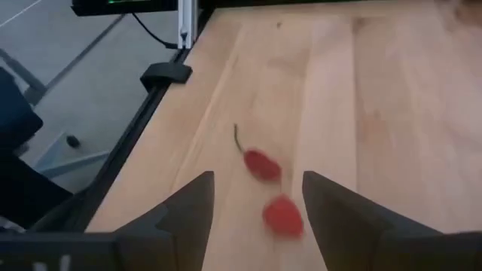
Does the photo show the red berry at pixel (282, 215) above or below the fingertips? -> Below
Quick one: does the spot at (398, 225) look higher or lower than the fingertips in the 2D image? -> Lower
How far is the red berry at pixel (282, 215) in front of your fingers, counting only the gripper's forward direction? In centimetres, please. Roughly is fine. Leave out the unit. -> 4
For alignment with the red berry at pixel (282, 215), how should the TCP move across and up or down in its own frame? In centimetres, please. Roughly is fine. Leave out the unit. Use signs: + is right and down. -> [2, 5]
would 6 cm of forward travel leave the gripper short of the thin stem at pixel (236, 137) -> Yes
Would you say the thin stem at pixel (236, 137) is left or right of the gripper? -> left
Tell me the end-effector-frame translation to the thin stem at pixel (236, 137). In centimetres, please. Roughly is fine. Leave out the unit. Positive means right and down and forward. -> [-1, 2, 11]
